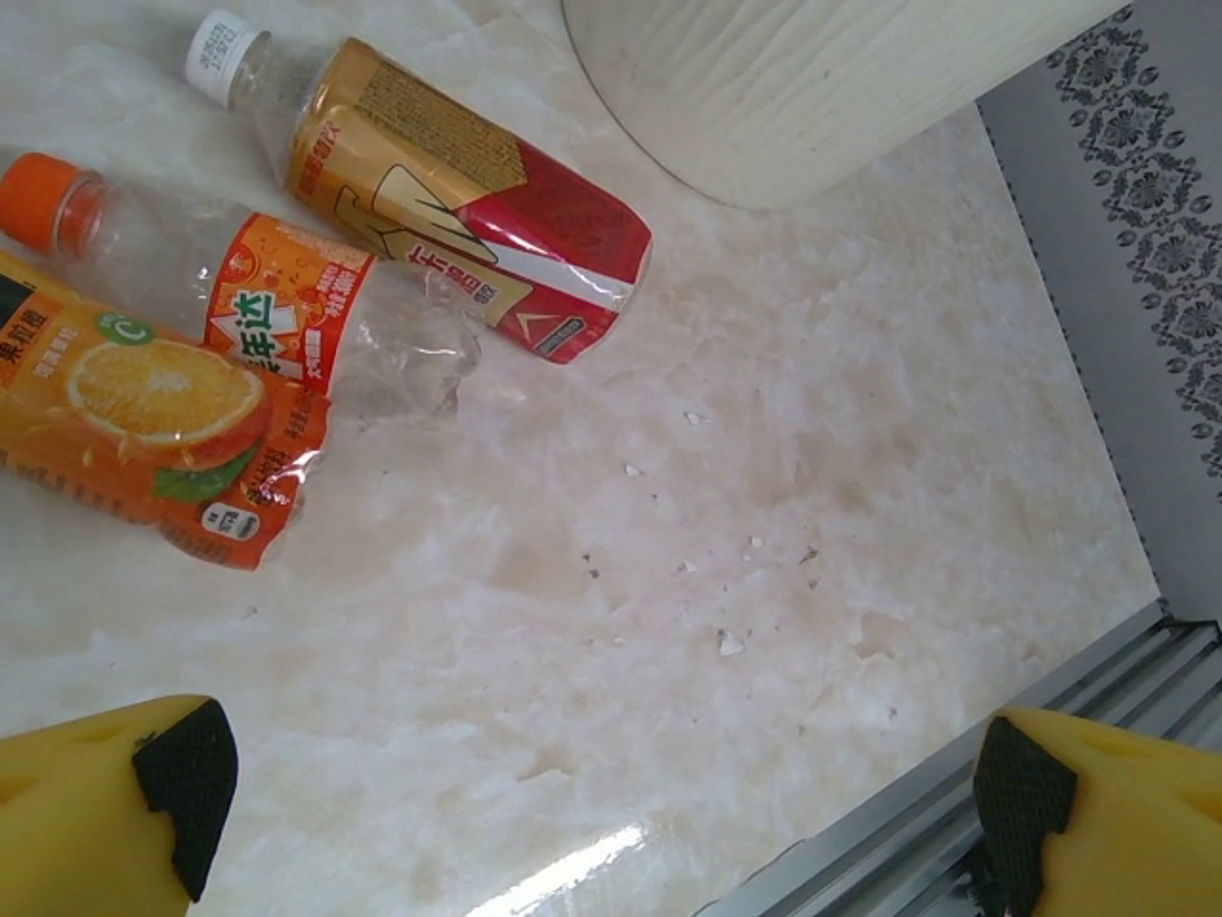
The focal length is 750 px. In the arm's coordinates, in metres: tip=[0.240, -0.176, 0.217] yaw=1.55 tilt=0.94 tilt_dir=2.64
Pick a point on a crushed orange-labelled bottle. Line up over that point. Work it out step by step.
Crushed orange-labelled bottle: at (163, 434)
Where the gripper would land: (282, 732)
Gap right in the picture ≈ -0.055 m
Gap up in the picture ≈ 0.077 m
Picture right, in the arm's axes = (cos(yaw), sin(yaw)) = (cos(1.55), sin(1.55)) = (0.021, 1.000)
Picture up, in the arm's axes = (-sin(yaw), cos(yaw)) = (-1.000, 0.021)
Move = gap right × picture right + gap up × picture up = -0.055 × (0.021, 1.000) + 0.077 × (-1.000, 0.021) = (-0.078, -0.053) m
Goal = tip + move = (0.240, -0.176) + (-0.078, -0.053) = (0.162, -0.229) m
Distance to move = √((-0.078)² + (-0.053)²) = 0.094 m
Lined up to begin with (within 0.02 m)? 0.094 ≥ 0.02, so no
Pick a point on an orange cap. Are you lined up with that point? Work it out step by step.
Orange cap: at (35, 186)
Where the gripper would land: (282, 732)
Gap right in the picture ≈ -0.103 m
Gap up in the picture ≈ 0.158 m
Picture right, in the arm's axes = (cos(yaw), sin(yaw)) = (cos(1.55), sin(1.55)) = (0.021, 1.000)
Picture up, in the arm's axes = (-sin(yaw), cos(yaw)) = (-1.000, 0.021)
Move = gap right × picture right + gap up × picture up = -0.103 × (0.021, 1.000) + 0.158 × (-1.000, 0.021) = (-0.160, -0.100) m
Goal = tip + move = (0.240, -0.176) + (-0.160, -0.100) = (0.080, -0.276) m
Distance to move = √((-0.160)² + (-0.100)²) = 0.189 m
Lined up (within 0.02 m)? 0.189 ≥ 0.02, so no
